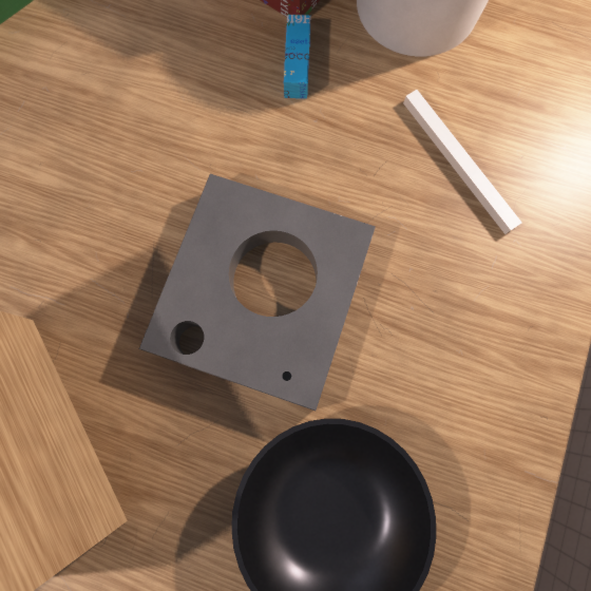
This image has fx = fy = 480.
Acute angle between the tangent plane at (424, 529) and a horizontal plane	64 deg
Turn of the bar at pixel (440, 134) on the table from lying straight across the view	57 deg
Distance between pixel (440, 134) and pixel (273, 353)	0.183 meters
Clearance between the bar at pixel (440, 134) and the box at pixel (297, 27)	0.067 meters
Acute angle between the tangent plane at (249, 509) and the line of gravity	34 deg
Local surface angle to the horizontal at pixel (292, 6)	90 deg
